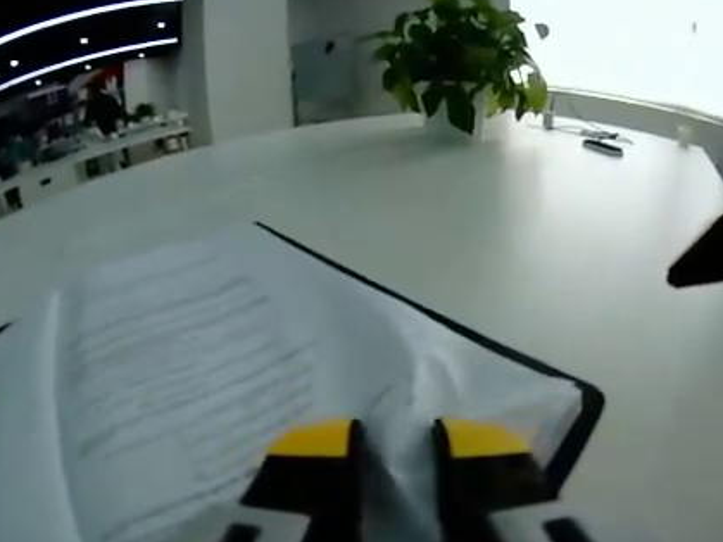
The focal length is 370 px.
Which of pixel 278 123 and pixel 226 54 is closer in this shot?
pixel 226 54

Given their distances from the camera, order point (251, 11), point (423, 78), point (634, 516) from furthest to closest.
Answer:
point (251, 11) → point (423, 78) → point (634, 516)

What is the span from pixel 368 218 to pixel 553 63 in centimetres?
226.4

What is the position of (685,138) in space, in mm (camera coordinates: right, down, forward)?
(1260, -510, 924)

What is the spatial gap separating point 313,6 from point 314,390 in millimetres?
4026

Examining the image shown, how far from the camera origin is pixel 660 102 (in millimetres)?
1390

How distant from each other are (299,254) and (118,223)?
0.303 meters

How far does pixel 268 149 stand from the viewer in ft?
2.434

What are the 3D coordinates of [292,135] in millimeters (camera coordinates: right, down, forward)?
(-192, -361, 919)

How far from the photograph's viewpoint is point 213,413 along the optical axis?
129mm

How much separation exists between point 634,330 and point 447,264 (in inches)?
5.18

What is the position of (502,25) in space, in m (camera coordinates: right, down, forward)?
(0.279, -0.506, 0.579)

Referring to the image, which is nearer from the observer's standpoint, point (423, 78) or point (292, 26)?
point (423, 78)

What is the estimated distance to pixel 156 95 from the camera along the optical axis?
214.24 inches

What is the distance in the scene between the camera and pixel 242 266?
0.243 meters

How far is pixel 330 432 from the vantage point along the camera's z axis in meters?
0.098

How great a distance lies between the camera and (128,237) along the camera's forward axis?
0.338 meters

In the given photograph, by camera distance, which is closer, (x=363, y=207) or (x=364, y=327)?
(x=364, y=327)

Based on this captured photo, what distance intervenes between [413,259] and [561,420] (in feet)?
0.520

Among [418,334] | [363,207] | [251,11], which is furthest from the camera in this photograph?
[251,11]

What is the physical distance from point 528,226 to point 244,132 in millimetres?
2732

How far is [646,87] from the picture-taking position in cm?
141.6

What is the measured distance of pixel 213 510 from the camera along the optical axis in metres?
0.092
